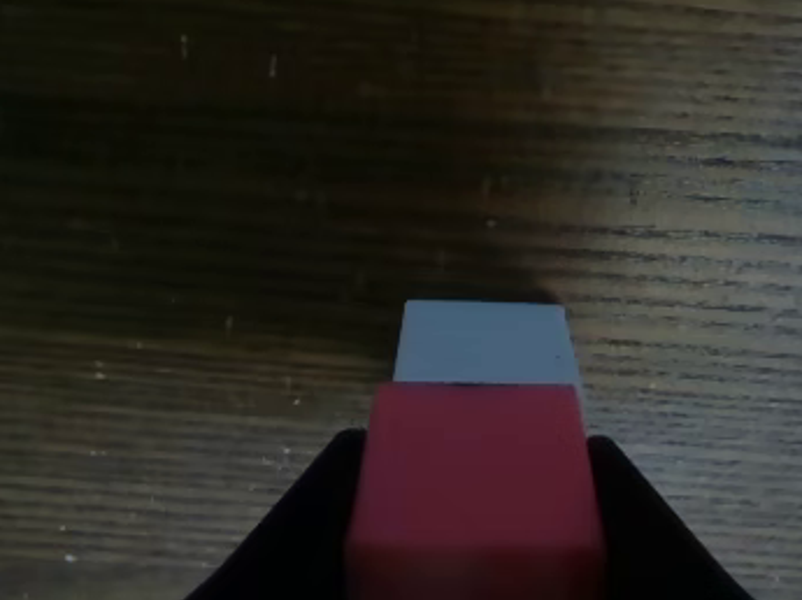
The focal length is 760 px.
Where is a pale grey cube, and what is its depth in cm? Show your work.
Pixel: (482, 343)
Opposite edges: (401, 341), (571, 344)
Apparent size = √((571 − 401)² + (344 − 341)²) = 170 px
Physical size ≈ 2.5 cm
Depth = focal length × physical size ÷ apparent size = 760 × 2.5 ÷ 170 = 11.2 cm
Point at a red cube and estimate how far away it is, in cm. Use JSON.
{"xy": [470, 456], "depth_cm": 8.5}
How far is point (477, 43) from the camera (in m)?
0.11
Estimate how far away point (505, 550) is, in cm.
7.4
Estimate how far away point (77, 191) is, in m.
0.12
